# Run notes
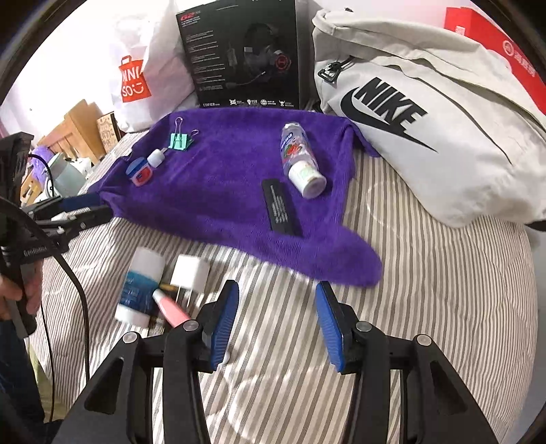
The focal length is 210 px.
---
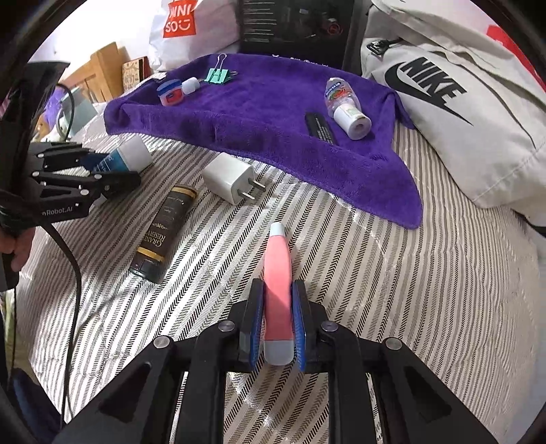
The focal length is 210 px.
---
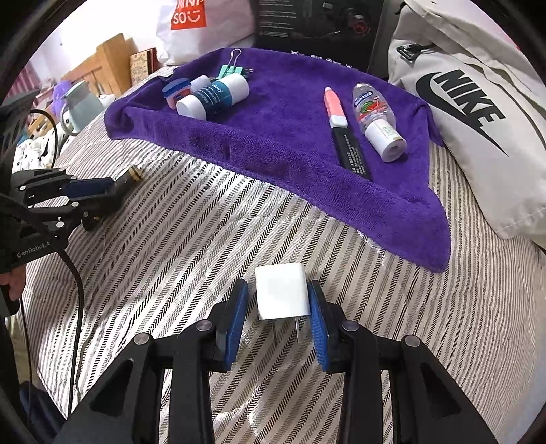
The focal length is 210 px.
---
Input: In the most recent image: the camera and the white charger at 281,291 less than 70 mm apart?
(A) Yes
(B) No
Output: (B) No
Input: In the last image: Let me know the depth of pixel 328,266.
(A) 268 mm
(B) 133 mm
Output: (B) 133 mm
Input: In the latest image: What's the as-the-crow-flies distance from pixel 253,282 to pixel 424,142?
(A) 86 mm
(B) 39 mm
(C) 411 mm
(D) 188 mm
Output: (D) 188 mm
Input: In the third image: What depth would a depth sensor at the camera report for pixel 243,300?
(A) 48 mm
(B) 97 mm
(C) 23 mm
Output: (B) 97 mm
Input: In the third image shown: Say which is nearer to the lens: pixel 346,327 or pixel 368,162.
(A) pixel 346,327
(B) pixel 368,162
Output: (A) pixel 346,327
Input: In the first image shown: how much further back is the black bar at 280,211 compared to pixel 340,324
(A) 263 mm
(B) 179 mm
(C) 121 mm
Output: (C) 121 mm
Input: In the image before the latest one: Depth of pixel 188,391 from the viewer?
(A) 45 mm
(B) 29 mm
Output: (A) 45 mm
